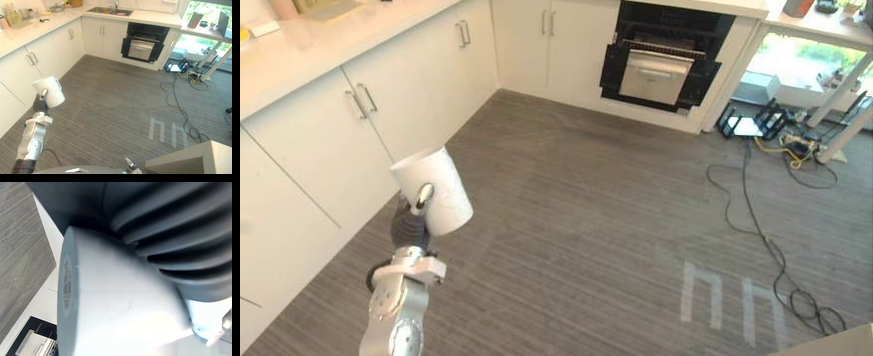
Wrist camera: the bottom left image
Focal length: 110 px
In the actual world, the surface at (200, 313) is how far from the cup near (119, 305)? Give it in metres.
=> 0.059 m
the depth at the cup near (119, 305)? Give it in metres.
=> 0.059 m
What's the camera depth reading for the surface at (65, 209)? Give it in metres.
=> 0.063 m
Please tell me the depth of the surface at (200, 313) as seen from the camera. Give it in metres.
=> 0.075 m
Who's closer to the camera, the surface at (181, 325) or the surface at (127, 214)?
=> the surface at (127, 214)
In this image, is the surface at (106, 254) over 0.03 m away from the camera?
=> yes
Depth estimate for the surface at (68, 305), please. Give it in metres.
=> 0.066 m
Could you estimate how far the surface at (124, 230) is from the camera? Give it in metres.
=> 0.063 m
